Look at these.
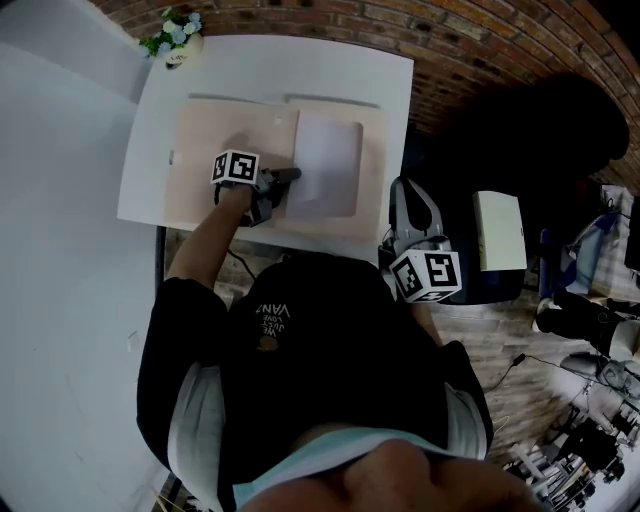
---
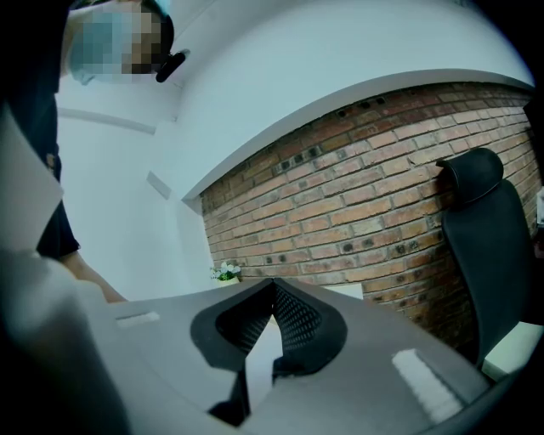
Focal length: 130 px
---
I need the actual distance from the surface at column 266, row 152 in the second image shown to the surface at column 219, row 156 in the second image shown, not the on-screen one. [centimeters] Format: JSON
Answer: {"estimate_cm": 23.2}
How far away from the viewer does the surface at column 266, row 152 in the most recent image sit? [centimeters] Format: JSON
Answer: {"estimate_cm": 61.1}
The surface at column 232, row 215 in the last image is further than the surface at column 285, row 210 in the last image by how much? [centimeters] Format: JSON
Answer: {"estimate_cm": 17.2}
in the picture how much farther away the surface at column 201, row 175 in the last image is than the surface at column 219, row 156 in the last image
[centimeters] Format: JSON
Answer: {"estimate_cm": 8.6}
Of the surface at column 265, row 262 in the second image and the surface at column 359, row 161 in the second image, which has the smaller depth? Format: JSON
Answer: {"estimate": "surface at column 359, row 161 in the second image"}
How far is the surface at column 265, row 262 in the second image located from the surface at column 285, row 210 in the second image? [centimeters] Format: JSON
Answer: {"estimate_cm": 28.6}
